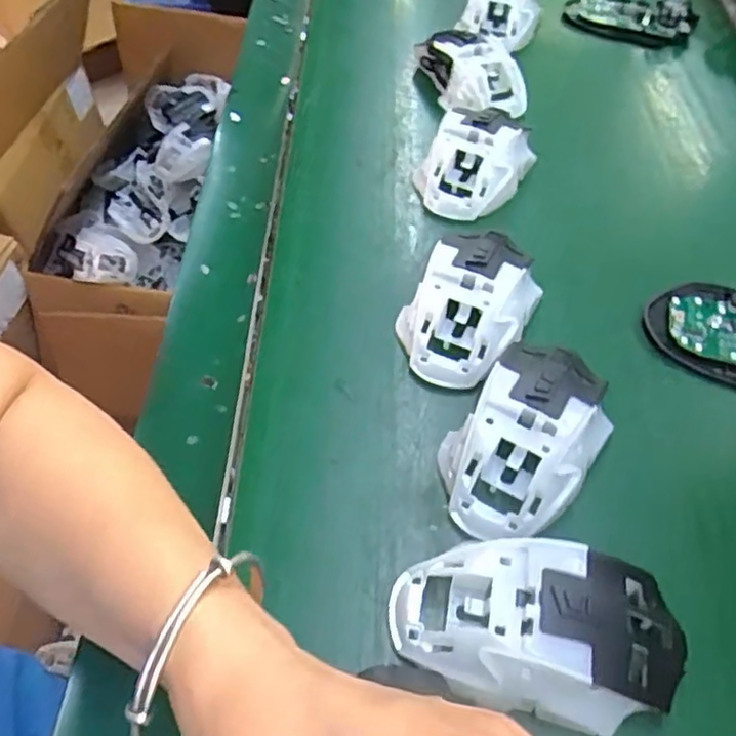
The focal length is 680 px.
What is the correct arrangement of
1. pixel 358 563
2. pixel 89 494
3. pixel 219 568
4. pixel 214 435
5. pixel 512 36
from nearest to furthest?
pixel 219 568 < pixel 89 494 < pixel 358 563 < pixel 214 435 < pixel 512 36

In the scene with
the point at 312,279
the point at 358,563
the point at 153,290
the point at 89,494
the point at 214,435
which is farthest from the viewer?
the point at 153,290

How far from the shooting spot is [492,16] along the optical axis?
0.593 meters

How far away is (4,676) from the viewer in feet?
1.351

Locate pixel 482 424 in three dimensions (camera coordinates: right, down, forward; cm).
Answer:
(5.4, 2.7, 32.6)

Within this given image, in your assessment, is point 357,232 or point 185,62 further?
point 185,62

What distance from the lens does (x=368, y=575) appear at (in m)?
0.310

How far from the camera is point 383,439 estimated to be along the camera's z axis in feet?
1.168

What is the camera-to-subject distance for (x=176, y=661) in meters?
0.196

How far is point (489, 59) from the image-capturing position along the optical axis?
52.8cm

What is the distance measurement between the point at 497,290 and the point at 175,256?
678 millimetres

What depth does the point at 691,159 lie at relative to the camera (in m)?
0.498

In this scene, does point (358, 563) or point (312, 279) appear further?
point (312, 279)

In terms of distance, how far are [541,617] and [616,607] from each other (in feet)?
0.114

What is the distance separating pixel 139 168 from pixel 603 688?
903 mm

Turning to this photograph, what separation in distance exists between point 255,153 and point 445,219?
153 mm

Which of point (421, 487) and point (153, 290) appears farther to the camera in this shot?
point (153, 290)

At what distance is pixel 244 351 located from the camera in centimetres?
38.9

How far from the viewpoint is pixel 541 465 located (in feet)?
1.036

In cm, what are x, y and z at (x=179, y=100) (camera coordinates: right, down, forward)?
(-27.5, -39.1, 100.1)

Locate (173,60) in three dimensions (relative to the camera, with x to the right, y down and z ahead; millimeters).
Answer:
(-288, -455, 1013)

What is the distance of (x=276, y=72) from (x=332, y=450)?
1.191 feet

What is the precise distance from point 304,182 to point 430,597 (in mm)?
317
